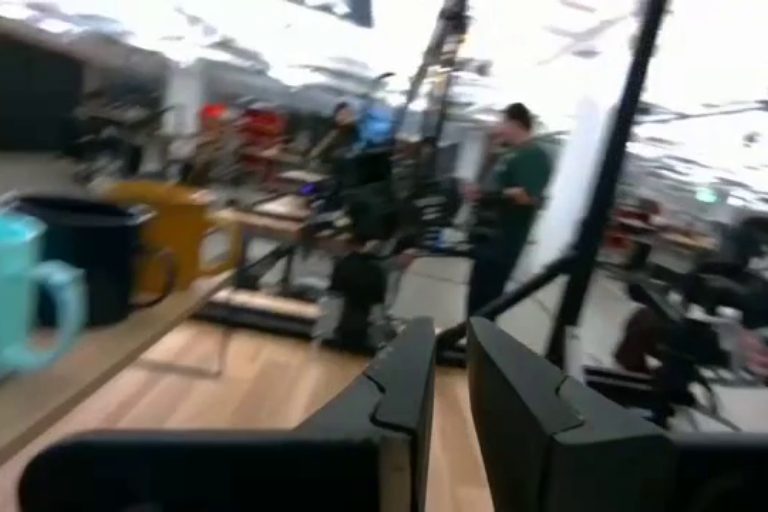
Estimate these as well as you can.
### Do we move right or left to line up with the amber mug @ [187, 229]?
left

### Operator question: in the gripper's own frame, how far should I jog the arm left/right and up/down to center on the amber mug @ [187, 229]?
24.5 cm to the left, 7.5 cm down

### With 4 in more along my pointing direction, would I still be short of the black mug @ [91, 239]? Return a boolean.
true

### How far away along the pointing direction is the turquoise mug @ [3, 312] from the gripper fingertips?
13.3 cm

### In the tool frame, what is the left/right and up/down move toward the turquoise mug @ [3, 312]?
24.2 cm to the left, 5.9 cm down

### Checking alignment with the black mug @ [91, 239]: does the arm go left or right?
left

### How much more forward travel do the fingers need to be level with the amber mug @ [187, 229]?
35.5 cm

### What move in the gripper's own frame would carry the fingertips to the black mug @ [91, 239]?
25.6 cm to the left, 4.8 cm down, 23.3 cm forward

